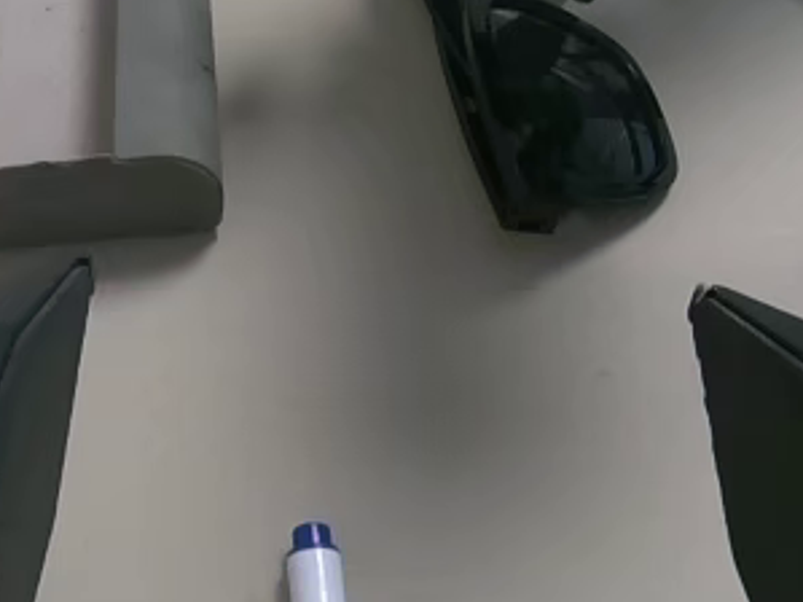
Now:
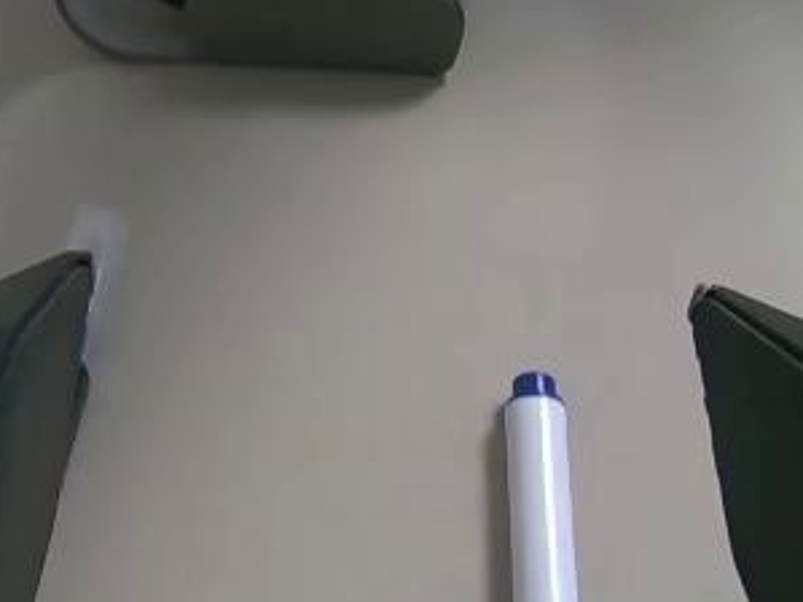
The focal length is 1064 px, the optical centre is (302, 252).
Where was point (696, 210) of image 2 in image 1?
[448, 338]
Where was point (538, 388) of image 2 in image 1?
[314, 539]
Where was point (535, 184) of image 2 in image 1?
[303, 331]
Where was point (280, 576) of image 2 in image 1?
out of view
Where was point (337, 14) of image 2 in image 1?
[102, 196]
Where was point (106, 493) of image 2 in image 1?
out of view
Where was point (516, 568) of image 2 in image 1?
out of view
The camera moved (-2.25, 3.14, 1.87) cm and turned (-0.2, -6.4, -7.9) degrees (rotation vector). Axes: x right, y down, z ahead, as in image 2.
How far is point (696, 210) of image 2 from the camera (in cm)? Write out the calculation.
Match in image 1: (448, 338)
Lens distortion: small
With the camera's turn undone = (448, 338) rotated by (0.2, 6.4, 7.9) degrees = (558, 364)
Disparity in y = 364 − 210 = 154 px
Pixels from centre = 364 − 252 = 112 px
Depth = (focal length × move down − pixels from centre × move ahead) ÷ disparity = (1064 × 3.14 − 112 × 1.87) ÷ 154 = (3340.96 − 209.44) ÷ 154 = 3131.52 ÷ 154 = 20.3 cm
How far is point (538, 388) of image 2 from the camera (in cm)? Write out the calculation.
Match in image 1: (314, 539)
Lens distortion: small
With the camera's turn undone = (314, 539) rotated by (0.2, 6.4, 7.9) degrees = (393, 544)
Disparity in y = 544 − 388 = 156 px
Pixels from centre = 544 − 252 = 292 px
Depth = (focal length × move down − pixels from centre × move ahead) ÷ disparity = (1064 × 3.14 − 292 × 1.87) ÷ 156 = (3340.96 − 546.04) ÷ 156 = 2794.92 ÷ 156 = 17.9 cm
